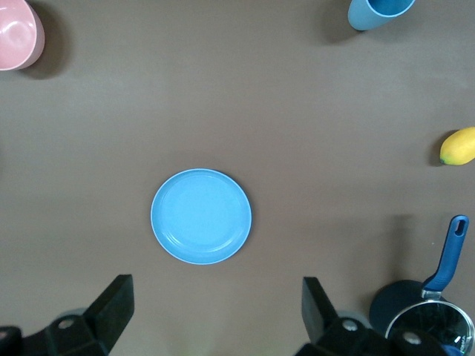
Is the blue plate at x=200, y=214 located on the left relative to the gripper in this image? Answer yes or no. Yes
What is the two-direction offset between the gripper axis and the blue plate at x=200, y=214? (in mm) Left by 63 mm, down by 60 mm.
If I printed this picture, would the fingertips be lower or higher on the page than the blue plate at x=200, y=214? Lower.
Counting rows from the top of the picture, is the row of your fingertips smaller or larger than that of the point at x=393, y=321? Smaller.
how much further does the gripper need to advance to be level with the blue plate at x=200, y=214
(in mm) Approx. 413 mm.
